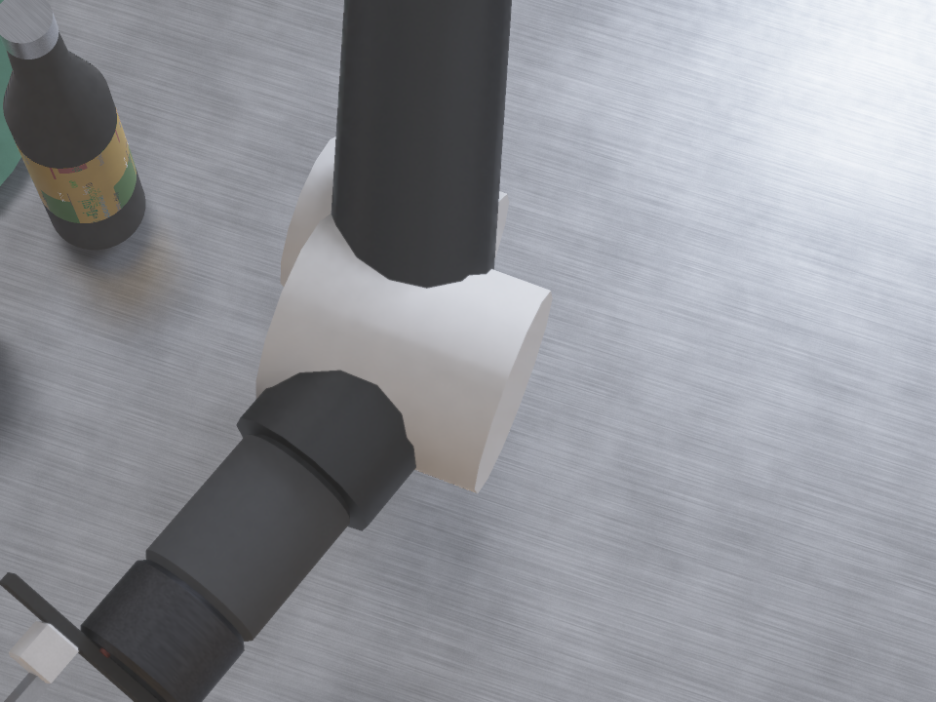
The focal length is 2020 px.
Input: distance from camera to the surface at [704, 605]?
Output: It's 46.1in away.
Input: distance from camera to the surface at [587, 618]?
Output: It's 46.0in away.
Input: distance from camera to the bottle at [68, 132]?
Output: It's 43.7in away.
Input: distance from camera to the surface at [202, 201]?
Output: It's 49.6in away.
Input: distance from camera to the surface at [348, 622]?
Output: It's 45.9in away.
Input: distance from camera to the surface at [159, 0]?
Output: It's 51.6in away.
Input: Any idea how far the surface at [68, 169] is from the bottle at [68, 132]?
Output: approx 1.4in
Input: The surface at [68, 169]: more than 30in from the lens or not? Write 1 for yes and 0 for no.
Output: 1
